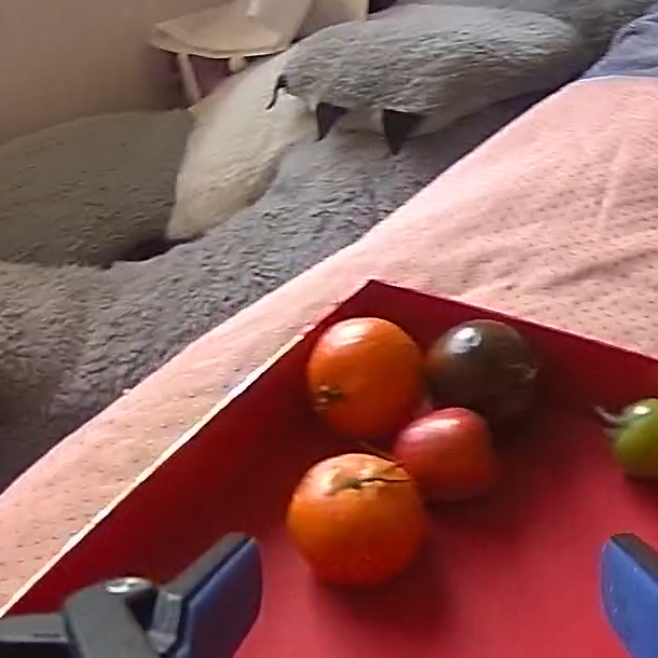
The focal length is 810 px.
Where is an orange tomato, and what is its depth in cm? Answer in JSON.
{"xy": [366, 377], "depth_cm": 25.9}
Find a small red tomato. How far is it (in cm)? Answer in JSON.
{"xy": [447, 452], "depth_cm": 24.1}
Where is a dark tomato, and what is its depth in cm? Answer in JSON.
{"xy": [484, 371], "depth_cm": 25.8}
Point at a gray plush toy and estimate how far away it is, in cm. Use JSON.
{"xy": [161, 274], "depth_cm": 75.2}
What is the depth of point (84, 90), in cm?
107.0
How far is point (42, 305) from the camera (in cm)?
68.1
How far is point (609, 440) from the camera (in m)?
0.26
